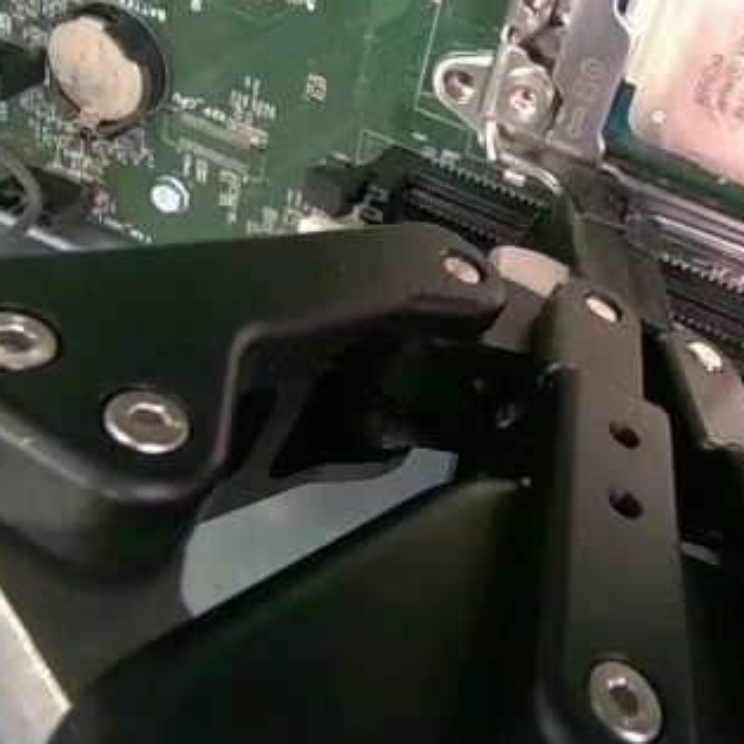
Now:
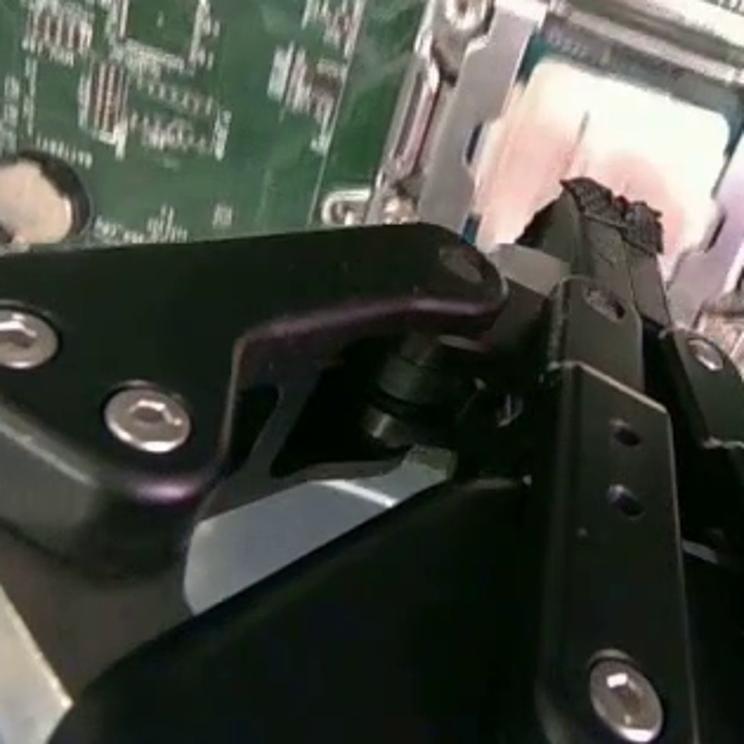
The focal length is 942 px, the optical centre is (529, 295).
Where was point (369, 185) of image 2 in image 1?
[493, 44]
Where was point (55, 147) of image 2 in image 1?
out of view
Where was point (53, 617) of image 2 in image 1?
on the gripper
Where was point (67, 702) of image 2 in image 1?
on the gripper
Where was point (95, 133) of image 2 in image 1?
out of view
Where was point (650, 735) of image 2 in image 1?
on the gripper
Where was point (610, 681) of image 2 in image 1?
on the gripper
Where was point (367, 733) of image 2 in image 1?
on the gripper
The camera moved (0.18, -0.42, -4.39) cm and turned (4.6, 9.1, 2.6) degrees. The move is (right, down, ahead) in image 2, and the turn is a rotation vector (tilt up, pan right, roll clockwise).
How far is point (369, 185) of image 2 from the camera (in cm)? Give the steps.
In image 1: (493, 44)
Lens distortion: small
Corrected for the turn = (493, 44) rotated by (-4.6, -9.1, -2.6) degrees = (333, 125)
Disparity in y = 125 − 185 = -60 px
Pixels from centre = 125 − 295 = -170 px
Depth = (focal length × move down − pixels from centre × move ahead) / disparity = (942 × (-0.42) − (-170) × (-4.39)) / (-60) = (-395.64 − 746.3) / (-60) = -1141.94 / (-60) = 19.0 cm
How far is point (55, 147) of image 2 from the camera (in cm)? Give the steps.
In image 1: out of view, so can't triangulate
Estimated depth ≈ 20.1 cm
